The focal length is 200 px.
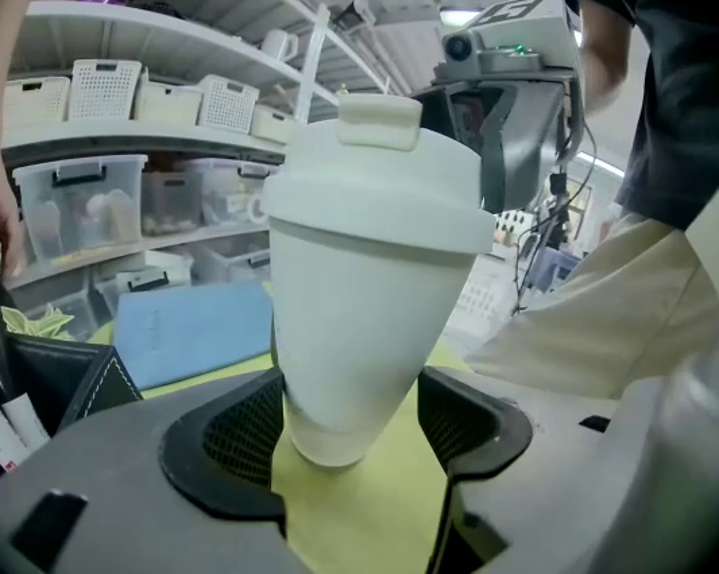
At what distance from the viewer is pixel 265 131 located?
29.84 inches

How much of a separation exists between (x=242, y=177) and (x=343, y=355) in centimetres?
95.9

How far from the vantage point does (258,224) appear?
3.133 feet

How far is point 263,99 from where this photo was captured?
1.03 m

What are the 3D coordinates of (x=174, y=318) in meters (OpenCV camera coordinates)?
(-0.230, 0.044, 0.200)

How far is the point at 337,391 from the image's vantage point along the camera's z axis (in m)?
0.09

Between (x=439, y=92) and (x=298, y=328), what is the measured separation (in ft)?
0.57

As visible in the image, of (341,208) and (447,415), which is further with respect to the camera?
(447,415)

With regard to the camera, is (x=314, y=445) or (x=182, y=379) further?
(x=182, y=379)

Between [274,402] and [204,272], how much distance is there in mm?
1123

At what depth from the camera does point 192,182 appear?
578 millimetres

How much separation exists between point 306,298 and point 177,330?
23.4 centimetres

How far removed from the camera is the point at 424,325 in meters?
0.08

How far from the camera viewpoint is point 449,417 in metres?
0.08

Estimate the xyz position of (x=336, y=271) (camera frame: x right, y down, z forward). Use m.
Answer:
(-0.007, -0.005, 0.062)

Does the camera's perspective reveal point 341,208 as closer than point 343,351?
Yes

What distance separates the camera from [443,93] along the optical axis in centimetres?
10.1

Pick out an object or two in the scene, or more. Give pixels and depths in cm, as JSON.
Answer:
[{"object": "flip-top lid", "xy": [375, 190], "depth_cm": 4.9}]
